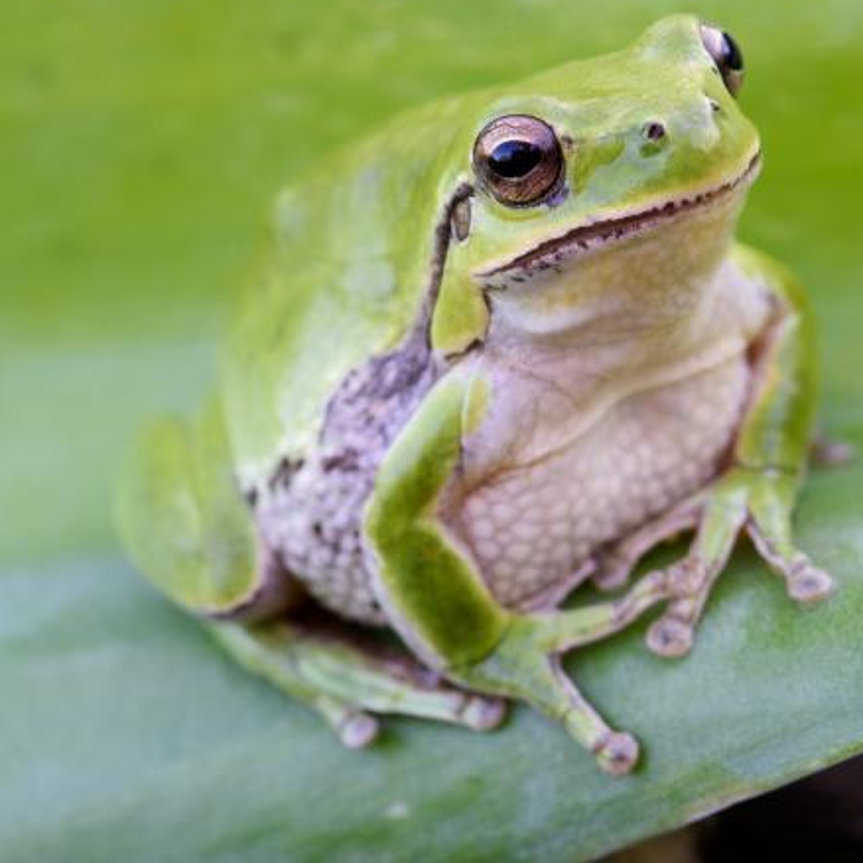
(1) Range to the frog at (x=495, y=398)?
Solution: The frog at (x=495, y=398) has a depth from the camera of 88 mm.
